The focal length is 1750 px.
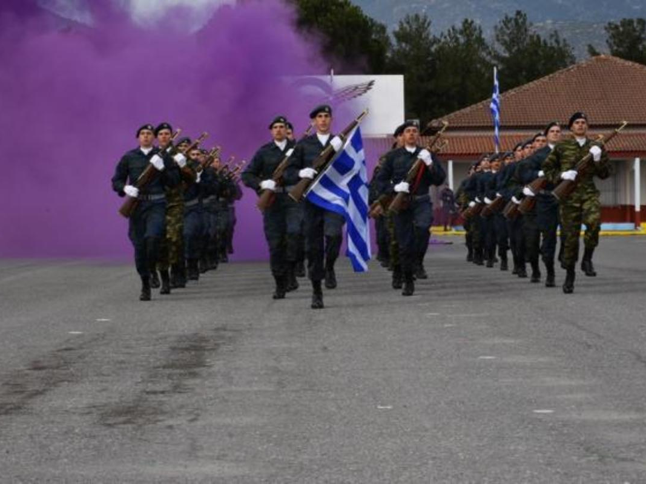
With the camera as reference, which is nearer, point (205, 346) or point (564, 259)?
point (205, 346)

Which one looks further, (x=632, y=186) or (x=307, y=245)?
(x=632, y=186)

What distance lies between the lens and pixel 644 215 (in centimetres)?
5835

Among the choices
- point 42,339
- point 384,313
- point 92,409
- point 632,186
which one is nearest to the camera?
point 92,409

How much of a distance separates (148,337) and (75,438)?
16.6 ft

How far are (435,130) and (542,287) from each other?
45.7 meters

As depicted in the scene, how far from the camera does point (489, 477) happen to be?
266 inches

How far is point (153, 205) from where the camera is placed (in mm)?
17812

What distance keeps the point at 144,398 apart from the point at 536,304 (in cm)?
740

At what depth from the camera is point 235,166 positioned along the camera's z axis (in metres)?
30.5

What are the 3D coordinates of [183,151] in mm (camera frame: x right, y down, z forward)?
(-1668, -1084, 20984)

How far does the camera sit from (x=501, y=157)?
26.3 m

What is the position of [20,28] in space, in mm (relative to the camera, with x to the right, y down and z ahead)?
(-6738, -4750, 39027)

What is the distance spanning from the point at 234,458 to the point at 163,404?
1748 mm

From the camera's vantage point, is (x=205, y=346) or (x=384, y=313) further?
(x=384, y=313)

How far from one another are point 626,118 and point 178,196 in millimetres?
42426

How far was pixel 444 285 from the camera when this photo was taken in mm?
19536

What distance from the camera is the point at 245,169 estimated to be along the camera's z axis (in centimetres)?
1810

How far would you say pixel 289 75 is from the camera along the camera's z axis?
121 ft

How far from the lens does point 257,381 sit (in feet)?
32.6

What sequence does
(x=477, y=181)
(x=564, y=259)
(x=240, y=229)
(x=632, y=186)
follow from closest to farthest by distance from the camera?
(x=564, y=259) → (x=477, y=181) → (x=240, y=229) → (x=632, y=186)

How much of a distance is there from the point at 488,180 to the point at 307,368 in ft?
49.8

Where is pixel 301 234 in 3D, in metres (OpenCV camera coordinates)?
(-0.23, -0.08, 18.32)
